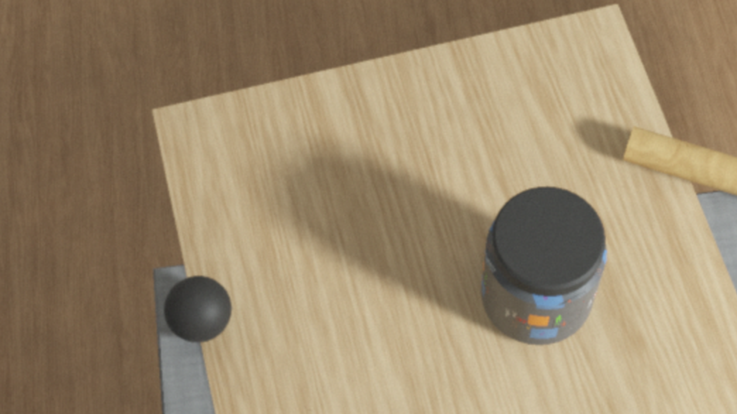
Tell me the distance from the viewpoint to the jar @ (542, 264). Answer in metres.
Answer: Around 0.780 metres.
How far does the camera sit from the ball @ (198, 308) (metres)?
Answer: Roughly 0.833 metres.
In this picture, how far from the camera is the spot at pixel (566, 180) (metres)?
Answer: I'd say 0.910 metres.
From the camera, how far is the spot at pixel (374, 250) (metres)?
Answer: Estimated at 0.891 metres.
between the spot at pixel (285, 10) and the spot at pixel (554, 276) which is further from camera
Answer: The spot at pixel (285, 10) sits farther back.
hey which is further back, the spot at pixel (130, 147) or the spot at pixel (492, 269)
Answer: My answer is the spot at pixel (130, 147).
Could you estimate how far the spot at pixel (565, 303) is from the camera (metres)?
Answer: The spot at pixel (565, 303) sits about 0.790 metres away.
